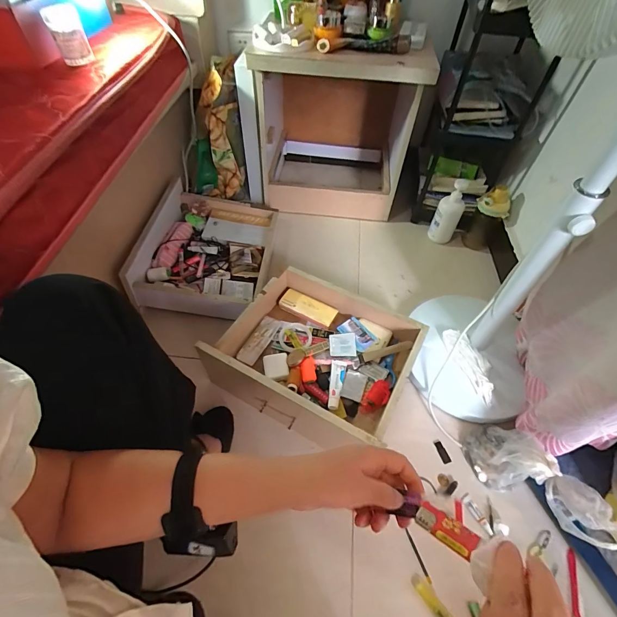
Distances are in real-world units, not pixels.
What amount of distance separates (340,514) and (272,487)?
0.392 m

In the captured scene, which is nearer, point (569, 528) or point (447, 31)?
point (569, 528)

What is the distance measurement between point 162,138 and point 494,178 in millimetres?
964

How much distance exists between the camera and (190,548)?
34.7 cm

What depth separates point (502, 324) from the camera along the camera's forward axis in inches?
32.23

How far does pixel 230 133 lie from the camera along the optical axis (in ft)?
3.370

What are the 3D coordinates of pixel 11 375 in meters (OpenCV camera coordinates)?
(-0.228, 0.051, 0.266)

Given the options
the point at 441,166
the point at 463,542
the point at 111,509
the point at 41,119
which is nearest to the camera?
the point at 463,542

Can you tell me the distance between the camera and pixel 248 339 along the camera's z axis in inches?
31.00

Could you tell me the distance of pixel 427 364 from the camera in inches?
31.12

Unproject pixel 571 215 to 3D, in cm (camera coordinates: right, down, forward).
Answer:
(38.0, -13.5, 49.9)

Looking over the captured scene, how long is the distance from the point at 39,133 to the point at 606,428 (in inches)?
37.41

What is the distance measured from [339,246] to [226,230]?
356mm

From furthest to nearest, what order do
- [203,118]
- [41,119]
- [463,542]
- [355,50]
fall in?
[203,118] → [355,50] → [41,119] → [463,542]

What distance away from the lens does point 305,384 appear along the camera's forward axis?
28.76 inches

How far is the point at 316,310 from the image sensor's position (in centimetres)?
84.8

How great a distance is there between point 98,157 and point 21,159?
0.200 metres

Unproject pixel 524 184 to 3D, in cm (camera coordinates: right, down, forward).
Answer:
(61.2, -35.2, 97.7)

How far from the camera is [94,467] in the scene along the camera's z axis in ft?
1.070

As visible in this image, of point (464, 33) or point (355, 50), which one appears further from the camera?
point (464, 33)

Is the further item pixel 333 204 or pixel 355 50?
pixel 333 204

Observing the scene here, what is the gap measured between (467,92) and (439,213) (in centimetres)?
30.7

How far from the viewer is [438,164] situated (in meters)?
1.057
